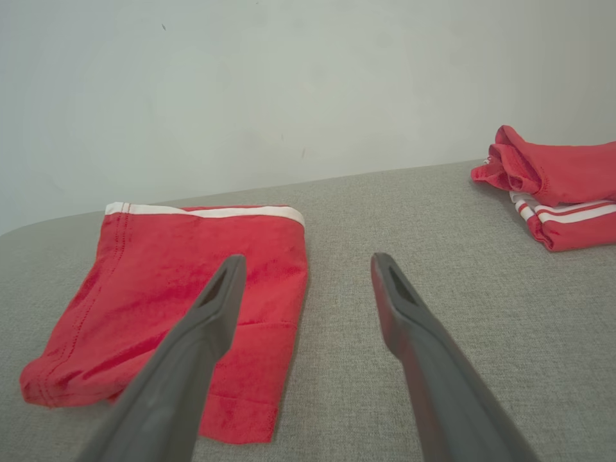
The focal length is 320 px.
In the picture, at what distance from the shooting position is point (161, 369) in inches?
2.63

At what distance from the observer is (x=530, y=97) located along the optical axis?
1.747 ft

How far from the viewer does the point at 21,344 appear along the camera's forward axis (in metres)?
0.25

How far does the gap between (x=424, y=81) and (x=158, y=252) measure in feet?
1.68

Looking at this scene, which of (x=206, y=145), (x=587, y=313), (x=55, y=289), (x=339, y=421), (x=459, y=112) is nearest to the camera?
(x=339, y=421)

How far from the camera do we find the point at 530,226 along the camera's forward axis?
0.826 feet

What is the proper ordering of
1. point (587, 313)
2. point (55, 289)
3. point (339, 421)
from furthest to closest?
point (55, 289)
point (587, 313)
point (339, 421)

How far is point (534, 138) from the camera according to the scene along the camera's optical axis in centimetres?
55.8

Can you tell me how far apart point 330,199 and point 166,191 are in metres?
0.47

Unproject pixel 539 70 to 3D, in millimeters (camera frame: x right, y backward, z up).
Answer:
(380, -514, 263)

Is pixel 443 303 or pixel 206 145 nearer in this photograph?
pixel 443 303

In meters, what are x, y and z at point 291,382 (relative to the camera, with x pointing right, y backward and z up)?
(-0.010, -0.182, -0.090)

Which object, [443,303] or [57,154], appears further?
[57,154]

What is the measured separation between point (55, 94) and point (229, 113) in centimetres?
34.9

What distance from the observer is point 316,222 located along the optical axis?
0.34 meters

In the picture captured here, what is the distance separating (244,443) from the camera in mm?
157

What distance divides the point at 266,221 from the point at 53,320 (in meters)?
0.21

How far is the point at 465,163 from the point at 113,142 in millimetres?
663

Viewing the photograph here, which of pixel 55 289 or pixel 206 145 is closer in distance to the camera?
pixel 55 289

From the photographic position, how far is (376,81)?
55.7 centimetres

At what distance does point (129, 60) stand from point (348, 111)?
0.40 metres

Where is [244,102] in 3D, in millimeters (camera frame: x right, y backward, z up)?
(-117, -603, 235)

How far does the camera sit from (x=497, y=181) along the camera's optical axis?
309mm
